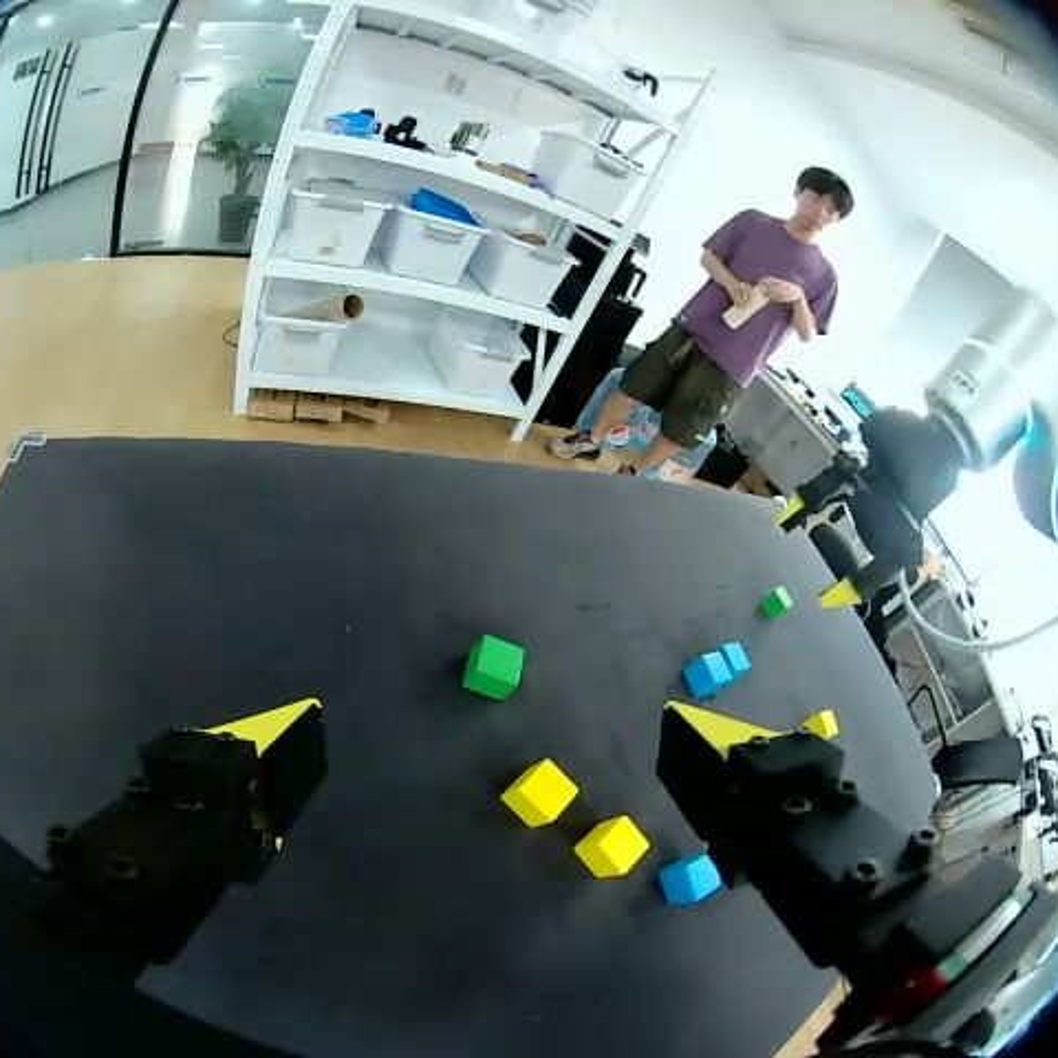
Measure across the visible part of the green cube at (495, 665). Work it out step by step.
True span ≈ 3.9 cm
Endpoints: (484, 695), (504, 642)
Span in pixels = √((504 - 484)² + (695 - 642)²) = 57 px
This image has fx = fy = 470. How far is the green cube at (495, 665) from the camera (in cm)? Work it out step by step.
Distance from the camera = focal length × true span / span in pixels = 470 × 3.9 / 57 = 32.2 cm
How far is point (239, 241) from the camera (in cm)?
211.9
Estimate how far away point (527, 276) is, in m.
1.352
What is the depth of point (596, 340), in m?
1.743
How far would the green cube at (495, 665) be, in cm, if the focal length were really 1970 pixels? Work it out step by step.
Distance from the camera = focal length × true span / span in pixels = 1970 × 3.9 / 57 = 134.8 cm
